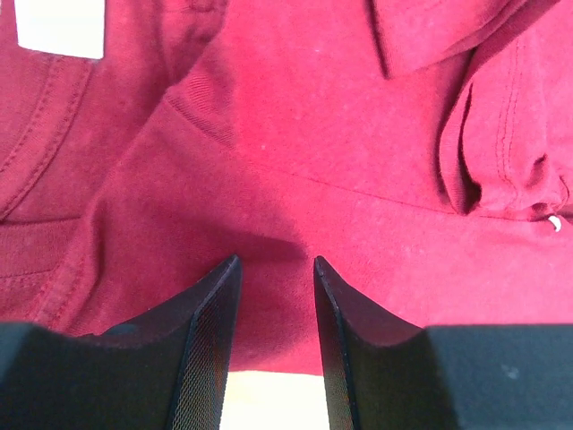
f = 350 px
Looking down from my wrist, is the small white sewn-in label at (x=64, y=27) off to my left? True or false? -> True.
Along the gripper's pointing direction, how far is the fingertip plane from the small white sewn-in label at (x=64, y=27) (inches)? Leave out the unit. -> 1.4
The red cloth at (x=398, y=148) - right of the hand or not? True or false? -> True.
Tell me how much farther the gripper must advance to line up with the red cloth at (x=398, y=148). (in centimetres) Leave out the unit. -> 4.5
